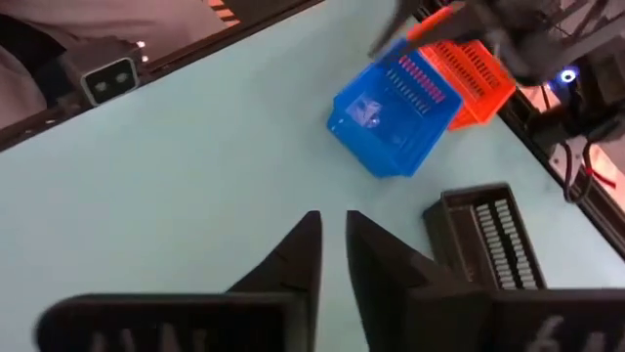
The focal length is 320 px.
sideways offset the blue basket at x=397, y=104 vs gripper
0.106 m right.
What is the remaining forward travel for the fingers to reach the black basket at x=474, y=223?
0.271 m.
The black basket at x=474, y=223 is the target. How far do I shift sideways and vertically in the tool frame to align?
0.203 m right and 0.148 m down.
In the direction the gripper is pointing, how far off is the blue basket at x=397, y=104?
0.340 m.
